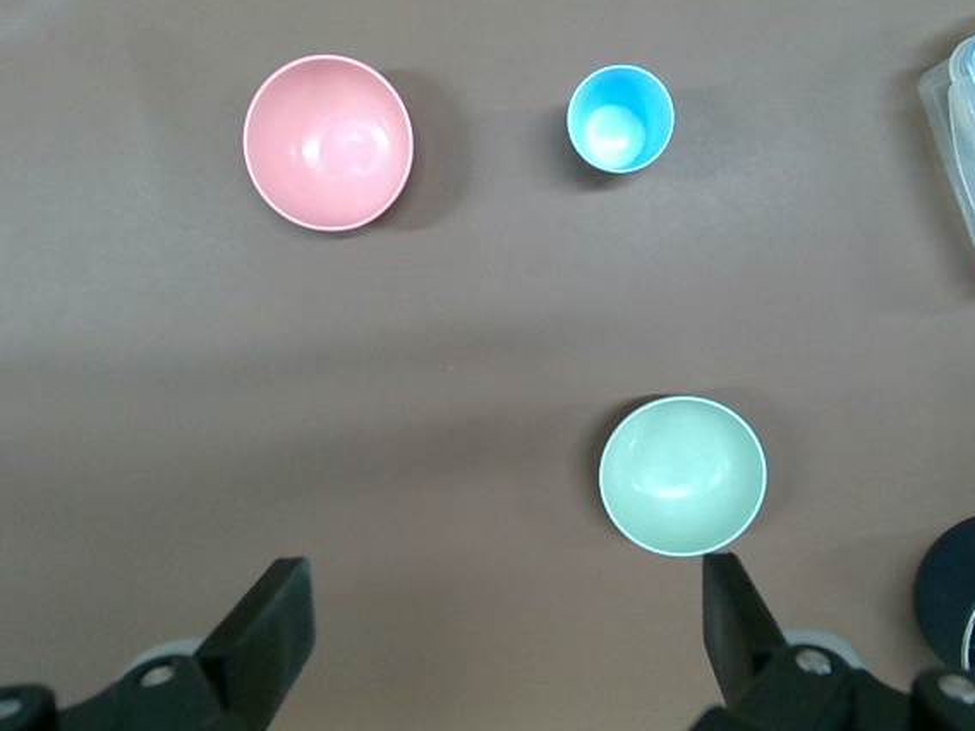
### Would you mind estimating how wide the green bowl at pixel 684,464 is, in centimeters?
13.7 centimeters

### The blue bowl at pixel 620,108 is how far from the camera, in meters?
0.548 meters

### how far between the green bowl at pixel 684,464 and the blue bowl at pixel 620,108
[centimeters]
30.8 centimeters

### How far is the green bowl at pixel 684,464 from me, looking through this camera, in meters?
0.582 meters

